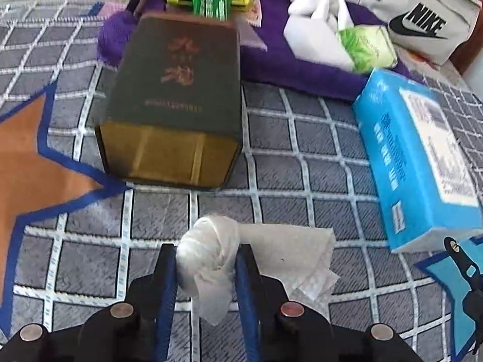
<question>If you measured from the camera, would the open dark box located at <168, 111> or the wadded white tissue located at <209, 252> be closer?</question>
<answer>the wadded white tissue</answer>
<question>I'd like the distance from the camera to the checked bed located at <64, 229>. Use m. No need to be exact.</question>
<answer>around 0.17 metres</answer>
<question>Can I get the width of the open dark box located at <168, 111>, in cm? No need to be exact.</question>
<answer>around 8 centimetres</answer>
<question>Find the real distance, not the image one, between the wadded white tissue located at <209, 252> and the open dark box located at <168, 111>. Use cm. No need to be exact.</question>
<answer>around 8 centimetres</answer>
